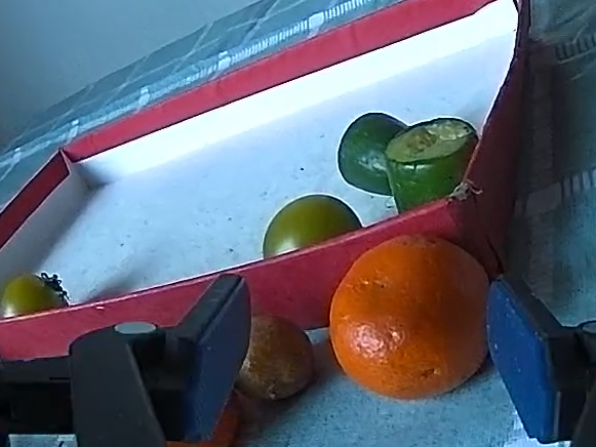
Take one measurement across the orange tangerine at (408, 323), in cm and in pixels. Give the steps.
Physical size ~ 4.3 cm
Edge pixels: (406, 400), (411, 236)
Size in the image = sqrt((411 - 406)**2 + (400 - 236)**2) = 164 px
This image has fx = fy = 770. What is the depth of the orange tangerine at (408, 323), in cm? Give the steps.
Depth = focal length * physical size / size in the image = 770 * 4.3 / 164 = 20.2 cm
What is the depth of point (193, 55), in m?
0.730
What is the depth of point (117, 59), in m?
1.033
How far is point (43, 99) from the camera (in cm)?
105.0
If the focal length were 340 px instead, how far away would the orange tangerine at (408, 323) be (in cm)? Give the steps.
Depth = focal length * physical size / size in the image = 340 * 4.3 / 164 = 8.9 cm
